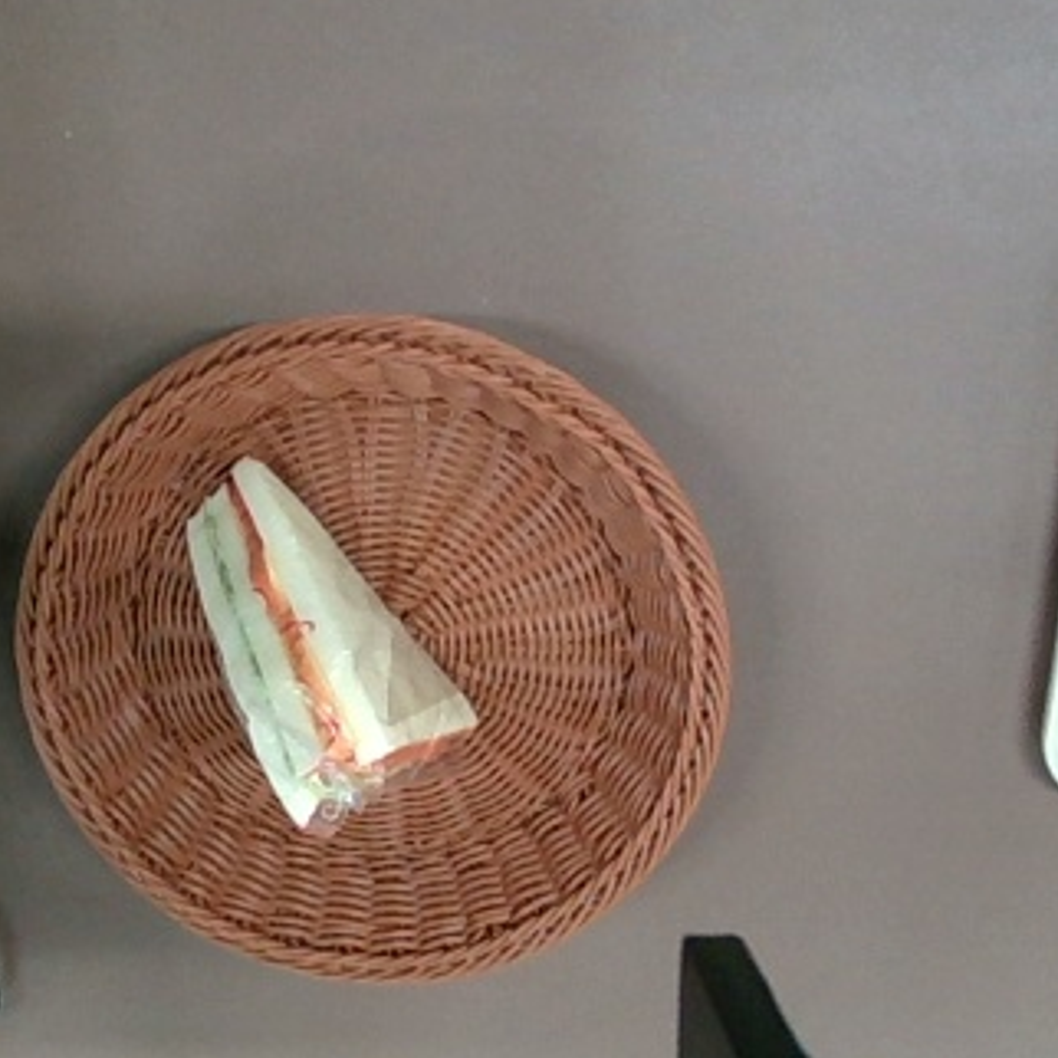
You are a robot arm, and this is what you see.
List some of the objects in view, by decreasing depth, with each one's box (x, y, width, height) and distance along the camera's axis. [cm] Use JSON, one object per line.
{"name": "round wicker basket", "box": [16, 315, 713, 664], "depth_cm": 54.5}
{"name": "wrapped sandwich", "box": [187, 460, 289, 371], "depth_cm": 46.0}

